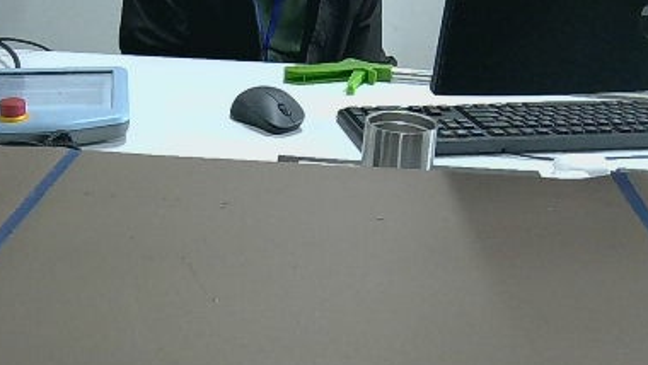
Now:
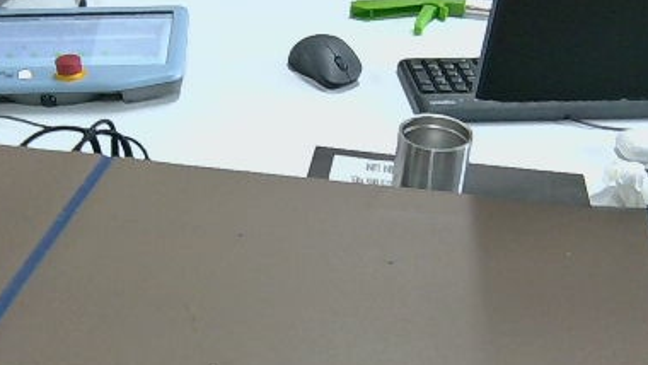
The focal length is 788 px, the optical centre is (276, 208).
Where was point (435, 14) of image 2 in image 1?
[365, 78]
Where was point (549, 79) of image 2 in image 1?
[503, 71]
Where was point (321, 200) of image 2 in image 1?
[300, 176]
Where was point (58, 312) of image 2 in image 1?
[44, 264]
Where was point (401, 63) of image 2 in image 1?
[341, 112]
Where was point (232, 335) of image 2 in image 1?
[235, 275]
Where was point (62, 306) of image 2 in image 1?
[47, 259]
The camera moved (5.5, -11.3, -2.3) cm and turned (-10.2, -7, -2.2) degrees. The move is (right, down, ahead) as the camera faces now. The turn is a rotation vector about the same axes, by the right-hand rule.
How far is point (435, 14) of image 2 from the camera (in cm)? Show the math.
Match in image 1: (365, 78)
Lens distortion: small
Corrected for the turn = (365, 78) rotated by (10.2, 7, 2.2) degrees = (479, -71)
Disparity in y = -71 − 14 = -85 px
Pixels from centre = -71 − 208 = -279 px
Depth = (focal length × move down − pixels from centre × move ahead) / disparity = (788 × (-11.3) − (-279) × (-2.3)) / (-85) = (-8904.4 − 641.7) / (-85) = -9546.1 / (-85) = 112.3 cm
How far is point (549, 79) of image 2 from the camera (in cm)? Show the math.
Match in image 1: (503, 71)
Lens distortion: small
Corrected for the turn = (503, 71) rotated by (10.2, 7, 2.2) degrees = (635, -78)
Disparity in y = -78 − 79 = -157 px
Pixels from centre = -78 − 208 = -286 px
Depth = (focal length × move down − pixels from centre × move ahead) / disparity = (788 × (-11.3) − (-286) × (-2.3)) / (-157) = (-8904.4 − 657.8) / (-157) = -9562.2 / (-157) = 60.9 cm
